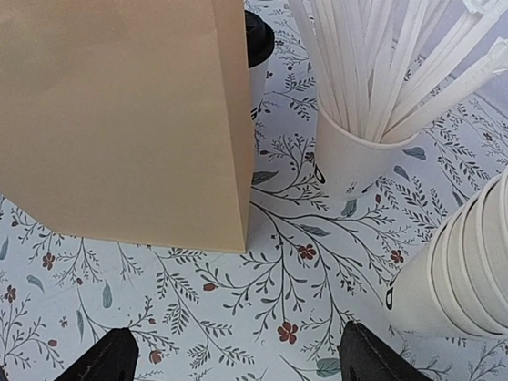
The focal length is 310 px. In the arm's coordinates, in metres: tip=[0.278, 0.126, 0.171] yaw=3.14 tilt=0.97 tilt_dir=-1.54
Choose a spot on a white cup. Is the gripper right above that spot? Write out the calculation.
White cup: at (490, 296)
Going straight down, the gripper lands at: (246, 348)
Error right in the image ≈ 0.117 m
Error up in the image ≈ 0.003 m
Image right, in the arm's axes = (cos(yaw), sin(yaw)) = (cos(3.14), sin(3.14)) = (-1.000, 0.002)
Image up, in the arm's axes = (-sin(yaw), cos(yaw)) = (-0.002, -1.000)
Move = error right × image right + error up × image up = 0.117 × (-1.000, 0.002) + 0.003 × (-0.002, -1.000) = (-0.117, -0.003) m
New position = tip + move = (0.278, 0.126) + (-0.117, -0.003) = (0.161, 0.123) m
Length of the move = √((-0.117)² + (-0.003)²) = 0.117 m
Lined up (within 0.02 m)? 0.117 ≥ 0.02, so no
